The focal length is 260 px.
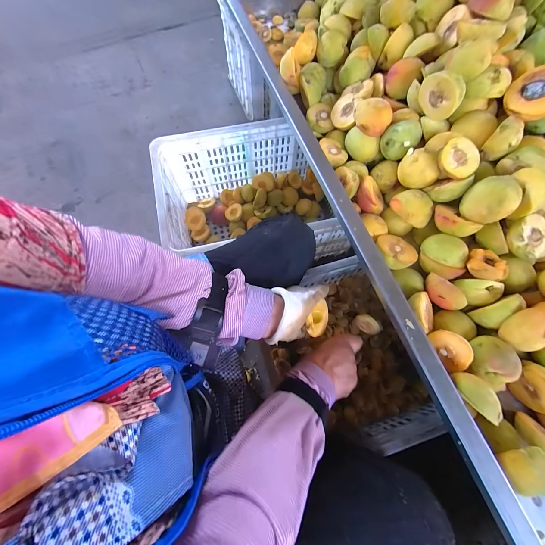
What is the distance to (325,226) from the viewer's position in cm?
62.8

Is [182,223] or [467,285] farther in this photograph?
[182,223]

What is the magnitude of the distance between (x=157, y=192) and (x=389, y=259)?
0.538 m

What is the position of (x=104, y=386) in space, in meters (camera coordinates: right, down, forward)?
(-0.095, 0.064, 0.147)

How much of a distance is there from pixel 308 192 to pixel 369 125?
49.5cm

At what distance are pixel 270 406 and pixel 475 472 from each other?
237mm

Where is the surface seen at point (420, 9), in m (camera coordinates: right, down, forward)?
(0.276, -0.492, 0.490)

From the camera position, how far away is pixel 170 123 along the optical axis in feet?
3.574

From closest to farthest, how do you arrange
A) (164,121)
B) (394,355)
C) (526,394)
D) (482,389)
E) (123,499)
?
(123,499), (482,389), (526,394), (394,355), (164,121)

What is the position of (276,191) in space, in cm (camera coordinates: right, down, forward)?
(1.3, -26.4, 85.7)

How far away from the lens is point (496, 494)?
0.280m

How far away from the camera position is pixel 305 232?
0.391 m

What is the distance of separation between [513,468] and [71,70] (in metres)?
1.915

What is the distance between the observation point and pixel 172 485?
6.61 inches

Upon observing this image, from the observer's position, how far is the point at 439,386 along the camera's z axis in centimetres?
31.5

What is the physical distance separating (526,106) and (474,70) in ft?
0.289

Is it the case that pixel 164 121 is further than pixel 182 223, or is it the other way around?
pixel 164 121

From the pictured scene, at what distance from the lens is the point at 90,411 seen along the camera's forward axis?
0.137 m

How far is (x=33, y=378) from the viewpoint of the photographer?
0.417 ft

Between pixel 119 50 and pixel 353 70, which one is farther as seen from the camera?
pixel 119 50

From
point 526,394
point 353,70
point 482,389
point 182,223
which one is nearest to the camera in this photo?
point 482,389

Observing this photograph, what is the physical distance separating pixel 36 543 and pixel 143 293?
18.5cm

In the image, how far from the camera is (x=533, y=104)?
364 mm
